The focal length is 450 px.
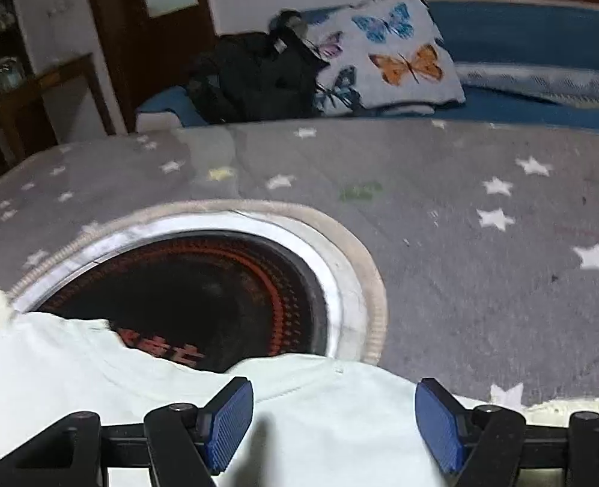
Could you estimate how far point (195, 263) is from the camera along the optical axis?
0.304 metres

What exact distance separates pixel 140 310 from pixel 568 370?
24.6cm

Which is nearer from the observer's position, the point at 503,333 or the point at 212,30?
the point at 503,333

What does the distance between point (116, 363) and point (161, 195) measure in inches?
8.41

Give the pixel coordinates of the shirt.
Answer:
[106,404]

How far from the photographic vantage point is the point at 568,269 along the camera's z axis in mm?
218

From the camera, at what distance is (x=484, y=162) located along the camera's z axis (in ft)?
1.125

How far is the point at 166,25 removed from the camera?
7.833 ft

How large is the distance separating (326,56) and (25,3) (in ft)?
8.212

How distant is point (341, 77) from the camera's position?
1.439 metres

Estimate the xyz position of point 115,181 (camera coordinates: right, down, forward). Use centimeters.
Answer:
(-21.0, -7.2, 47.6)

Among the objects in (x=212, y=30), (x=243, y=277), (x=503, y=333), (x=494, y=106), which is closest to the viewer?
(x=503, y=333)

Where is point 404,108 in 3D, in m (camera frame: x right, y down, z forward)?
(0.339, -0.452, 1.411)

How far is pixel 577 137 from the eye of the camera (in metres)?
0.358

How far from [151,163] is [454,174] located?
33.6 centimetres

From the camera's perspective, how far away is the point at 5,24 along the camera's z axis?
8.835ft

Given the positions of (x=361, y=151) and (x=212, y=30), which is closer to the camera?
(x=361, y=151)

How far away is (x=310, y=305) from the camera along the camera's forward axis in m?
0.244
